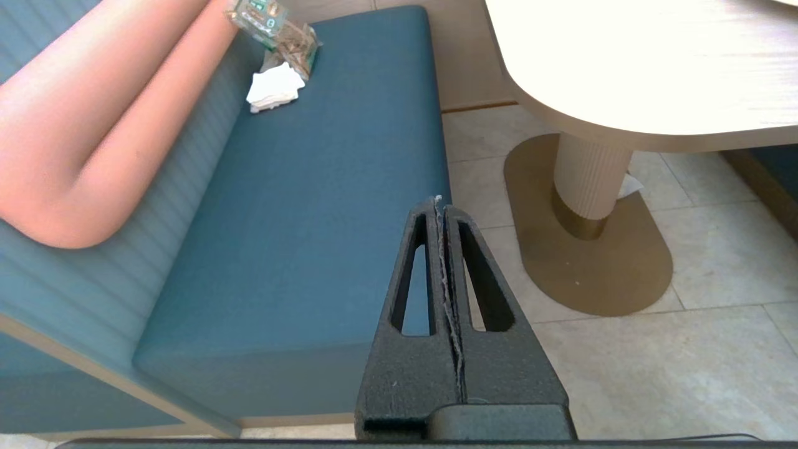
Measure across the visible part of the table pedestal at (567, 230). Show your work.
Real size ≈ 41.3 cm
Edge pixels: (520, 249), (643, 202)
Apparent size = √((643 - 520)² + (249 - 202)²) = 132 px
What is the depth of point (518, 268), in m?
1.15
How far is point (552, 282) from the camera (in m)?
1.11
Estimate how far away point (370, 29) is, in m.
1.28
